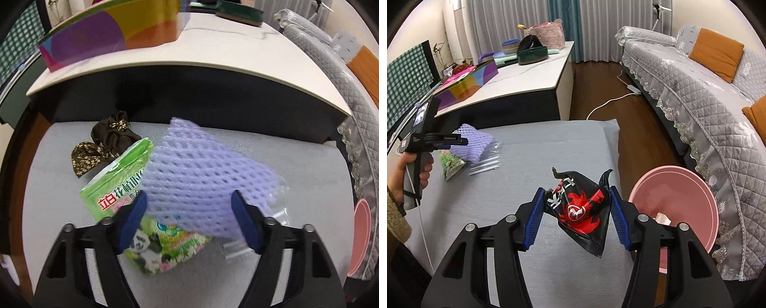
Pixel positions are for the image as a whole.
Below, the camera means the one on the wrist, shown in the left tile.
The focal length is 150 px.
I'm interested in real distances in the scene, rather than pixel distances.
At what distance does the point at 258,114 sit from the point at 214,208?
124mm

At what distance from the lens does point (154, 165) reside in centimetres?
11.4

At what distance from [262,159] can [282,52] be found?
7.58 inches

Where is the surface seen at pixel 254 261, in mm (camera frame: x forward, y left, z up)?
(125, -76, -126)

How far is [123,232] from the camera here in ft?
0.21

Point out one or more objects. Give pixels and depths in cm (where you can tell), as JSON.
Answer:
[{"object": "purple foam net", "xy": [201, 176]}, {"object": "grey cushion", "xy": [296, 160], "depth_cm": 18.0}, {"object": "brown floral hair tie", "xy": [106, 144]}, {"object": "green pouch", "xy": [122, 190], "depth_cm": 11.6}]

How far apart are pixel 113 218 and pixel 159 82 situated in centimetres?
13.1

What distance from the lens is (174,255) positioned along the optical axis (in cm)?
11.4

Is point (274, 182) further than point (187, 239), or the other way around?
point (274, 182)

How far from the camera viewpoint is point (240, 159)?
0.455 ft

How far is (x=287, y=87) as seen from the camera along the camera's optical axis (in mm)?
119

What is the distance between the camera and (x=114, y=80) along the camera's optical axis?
0.435 ft

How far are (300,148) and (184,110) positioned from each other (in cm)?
19.5

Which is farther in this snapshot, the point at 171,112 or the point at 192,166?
the point at 171,112

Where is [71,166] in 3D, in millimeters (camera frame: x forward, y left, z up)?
(166, 177, -18)

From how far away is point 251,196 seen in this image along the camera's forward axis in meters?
0.13

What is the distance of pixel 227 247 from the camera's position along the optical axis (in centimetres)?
13.4

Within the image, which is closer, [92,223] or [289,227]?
[289,227]
